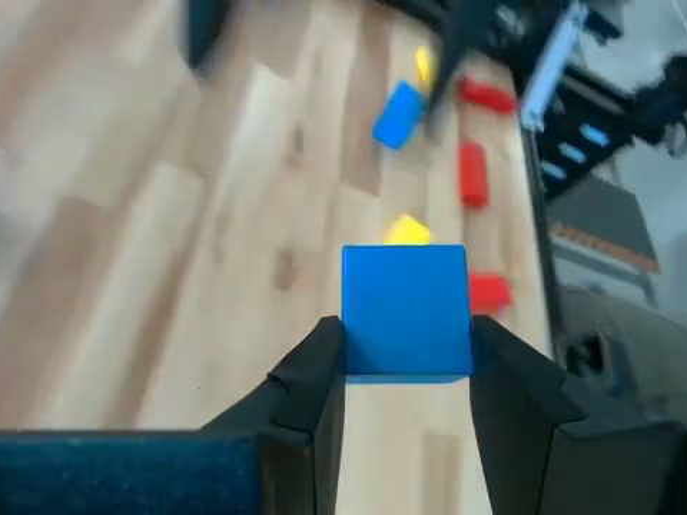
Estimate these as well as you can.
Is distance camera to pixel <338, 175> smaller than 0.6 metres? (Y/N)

Y

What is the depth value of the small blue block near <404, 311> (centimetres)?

~10.5 centimetres

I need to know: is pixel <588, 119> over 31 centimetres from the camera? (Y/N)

Y

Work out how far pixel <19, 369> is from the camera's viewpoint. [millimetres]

~254 millimetres

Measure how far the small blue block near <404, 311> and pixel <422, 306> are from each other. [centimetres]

~0.4 centimetres

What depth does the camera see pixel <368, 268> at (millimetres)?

~109 millimetres

